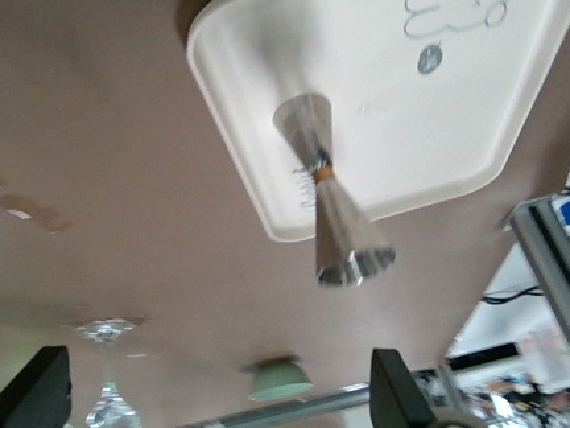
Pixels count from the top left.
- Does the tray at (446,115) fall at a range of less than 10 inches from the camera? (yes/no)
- No.
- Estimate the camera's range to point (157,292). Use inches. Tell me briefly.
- Maybe 23.0 inches.
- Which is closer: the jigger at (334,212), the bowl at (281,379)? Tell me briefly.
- The jigger, by the look of it.
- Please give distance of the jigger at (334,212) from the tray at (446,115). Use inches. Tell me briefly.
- It comes to 5.9 inches.
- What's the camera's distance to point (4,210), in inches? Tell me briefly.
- Roughly 14.4 inches from the viewpoint.
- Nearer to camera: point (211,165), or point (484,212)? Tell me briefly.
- Point (211,165) is closer.
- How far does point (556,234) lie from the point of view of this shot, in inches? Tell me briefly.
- Somewhere near 22.3 inches.
